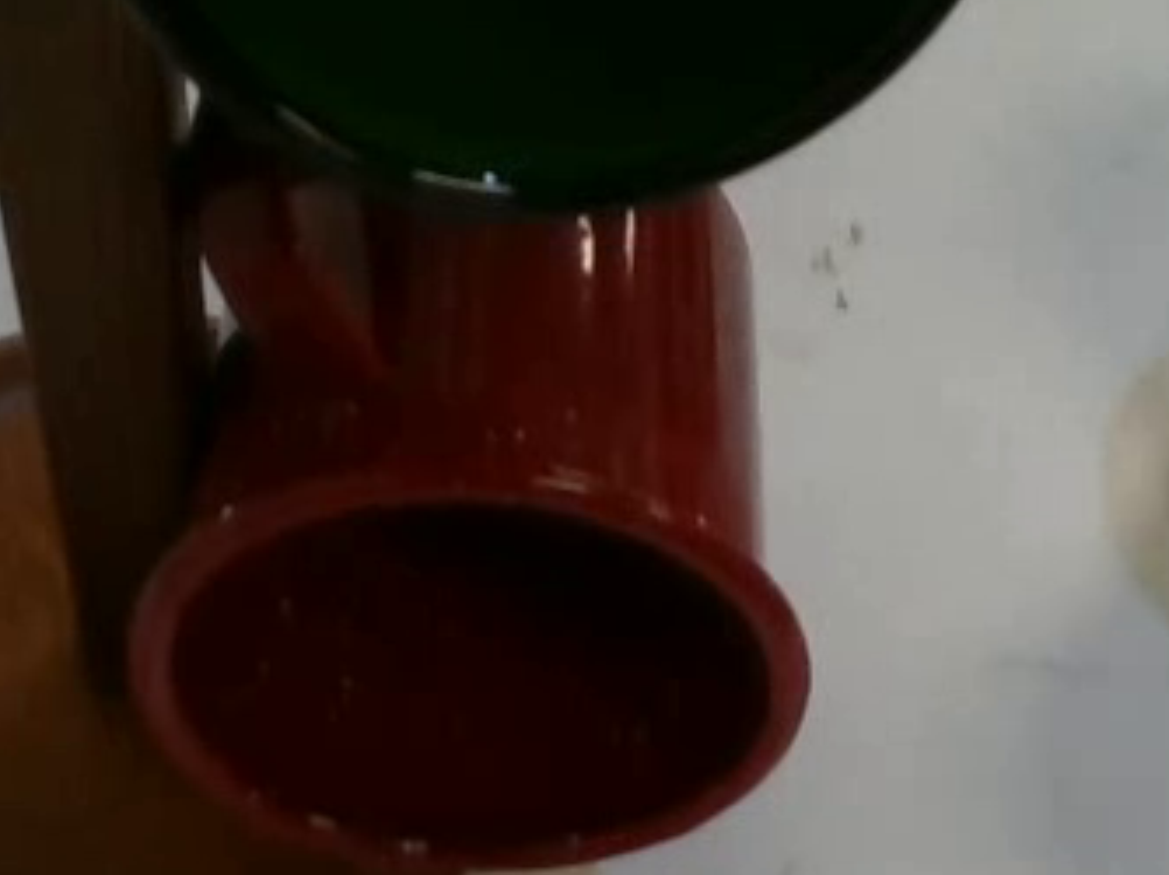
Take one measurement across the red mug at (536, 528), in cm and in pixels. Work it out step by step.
Real size: about 7.8 cm
Edges: (194, 513), (757, 538)
Size in the image = sqrt((757 - 194)^2 + (538 - 513)^2) = 564 px
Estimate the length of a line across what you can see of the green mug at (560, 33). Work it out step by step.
Real size: about 7.7 cm
Edges: (162, 33), (929, 33)
Size in the image = 929 - 162 = 767 px
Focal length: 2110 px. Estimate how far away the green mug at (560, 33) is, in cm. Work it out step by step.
Distance from the camera = focal length * real size / size in the image = 2110 * 7.7 / 767 = 21.2 cm
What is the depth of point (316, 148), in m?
0.221
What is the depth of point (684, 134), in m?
0.224
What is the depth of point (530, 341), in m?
0.297
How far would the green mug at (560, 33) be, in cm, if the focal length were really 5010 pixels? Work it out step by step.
Distance from the camera = focal length * real size / size in the image = 5010 * 7.7 / 767 = 50.3 cm
